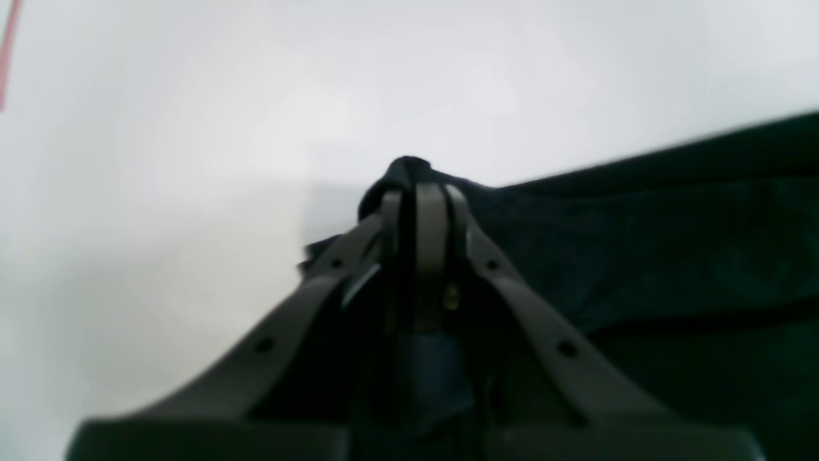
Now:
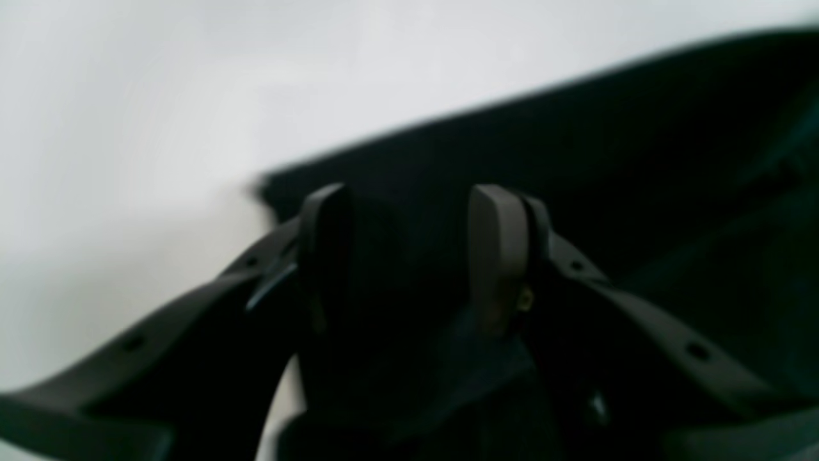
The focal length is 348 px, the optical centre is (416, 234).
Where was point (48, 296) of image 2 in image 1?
[108, 247]
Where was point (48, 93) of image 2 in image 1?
[125, 48]
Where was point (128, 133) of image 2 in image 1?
[203, 94]
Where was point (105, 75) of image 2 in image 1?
[184, 35]
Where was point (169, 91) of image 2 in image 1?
[248, 56]
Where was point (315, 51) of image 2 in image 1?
[397, 30]
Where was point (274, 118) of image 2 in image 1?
[351, 91]
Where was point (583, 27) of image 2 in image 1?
[668, 30]
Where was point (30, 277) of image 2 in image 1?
[91, 227]
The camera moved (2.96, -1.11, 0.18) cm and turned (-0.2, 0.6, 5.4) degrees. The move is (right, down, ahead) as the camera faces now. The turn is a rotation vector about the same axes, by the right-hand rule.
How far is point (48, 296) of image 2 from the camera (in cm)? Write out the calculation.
Same point in image 1: (108, 247)
Lens distortion: too large to triangulate
Depth: about 18.0 cm
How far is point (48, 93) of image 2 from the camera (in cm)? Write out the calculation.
Same point in image 1: (125, 48)
Lens distortion: too large to triangulate
Depth: about 18.8 cm
